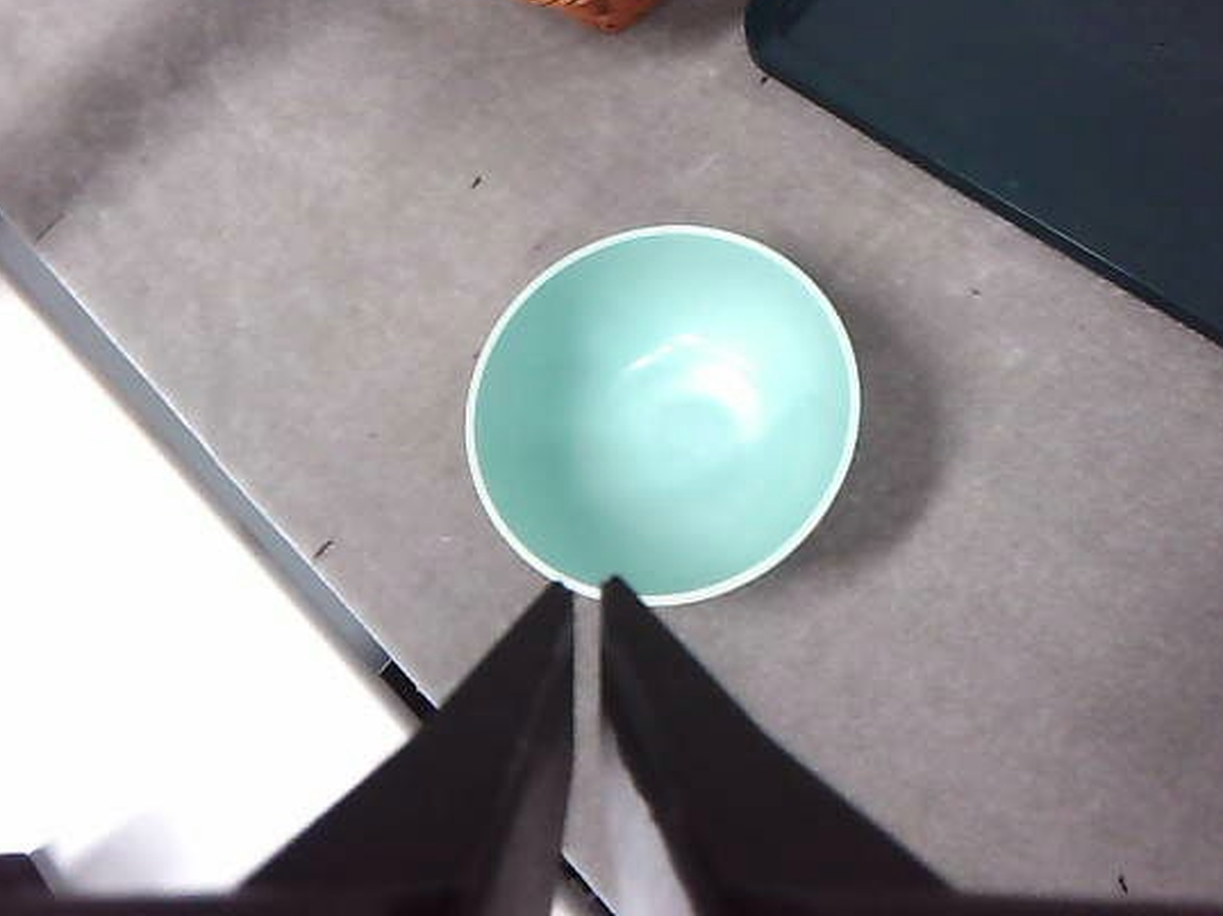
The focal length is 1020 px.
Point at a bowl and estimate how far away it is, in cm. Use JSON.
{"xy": [660, 412], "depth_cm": 36.0}
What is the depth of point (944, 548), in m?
0.321
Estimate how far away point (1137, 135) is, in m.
0.347
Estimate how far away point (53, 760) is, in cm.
37.8
